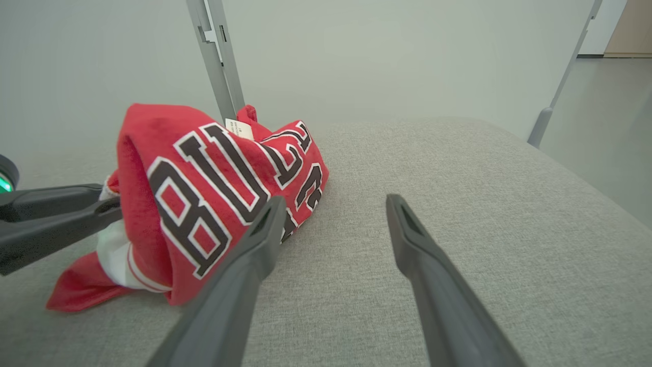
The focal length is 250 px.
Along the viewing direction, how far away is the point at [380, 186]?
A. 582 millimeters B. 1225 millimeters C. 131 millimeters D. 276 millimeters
D

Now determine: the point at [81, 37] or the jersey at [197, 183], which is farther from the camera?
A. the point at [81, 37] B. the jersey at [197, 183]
A

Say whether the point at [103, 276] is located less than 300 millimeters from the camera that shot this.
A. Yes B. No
A

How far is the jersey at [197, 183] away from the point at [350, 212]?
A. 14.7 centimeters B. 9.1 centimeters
A

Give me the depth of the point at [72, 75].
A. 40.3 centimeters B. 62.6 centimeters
B

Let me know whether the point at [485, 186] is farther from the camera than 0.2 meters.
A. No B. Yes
B

